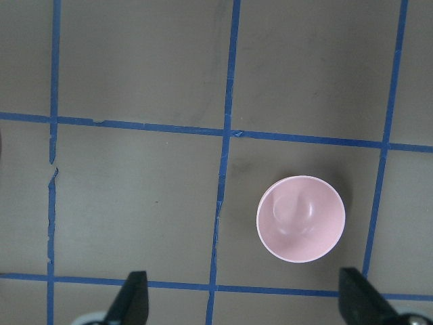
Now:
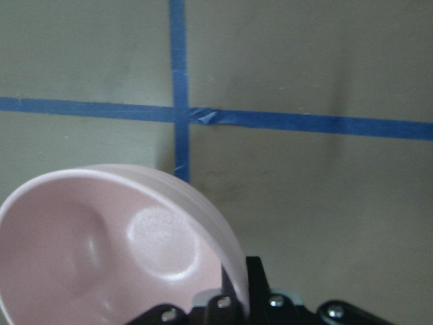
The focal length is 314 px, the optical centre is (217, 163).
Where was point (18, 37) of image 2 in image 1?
[149, 95]
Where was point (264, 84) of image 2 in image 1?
[262, 121]
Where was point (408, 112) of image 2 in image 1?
[314, 133]
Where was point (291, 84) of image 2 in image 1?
[273, 121]
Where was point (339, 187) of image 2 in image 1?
[291, 163]
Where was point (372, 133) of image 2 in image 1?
[302, 140]
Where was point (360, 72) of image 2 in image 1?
[297, 118]
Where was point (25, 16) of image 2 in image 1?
[155, 86]
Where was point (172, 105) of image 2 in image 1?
[222, 128]
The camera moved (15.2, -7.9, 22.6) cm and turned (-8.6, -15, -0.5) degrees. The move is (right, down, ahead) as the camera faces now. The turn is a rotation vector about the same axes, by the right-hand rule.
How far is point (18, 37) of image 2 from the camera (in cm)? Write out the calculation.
Same point in image 1: (149, 95)
Lens distortion: small
With the camera's turn undone = (149, 95) rotated by (8.6, 15, 0.5) degrees = (232, 45)
Disparity in x = 232 - 18 = 214 px
Pixels from centre = 232 - 217 = 15 px
Depth = (focal length * move right - pixels from centre * move ahead) / disparity = (314 * 15.2 - 15 * 22.6) / 214 = (4772.8 - 339) / 214 = 4433.8 / 214 = 20.7 cm
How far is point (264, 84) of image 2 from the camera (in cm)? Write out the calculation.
Same point in image 1: (262, 121)
Lens distortion: small
With the camera's turn undone = (262, 121) rotated by (8.6, 15, 0.5) degrees = (355, 67)
Disparity in x = 355 - 264 = 91 px
Pixels from centre = 355 - 217 = 138 px
Depth = (focal length * move right - pixels from centre * move ahead) / disparity = (314 * 15.2 - 138 * 22.6) / 91 = (4772.8 - 3118.8) / 91 = 1654 / 91 = 18.2 cm
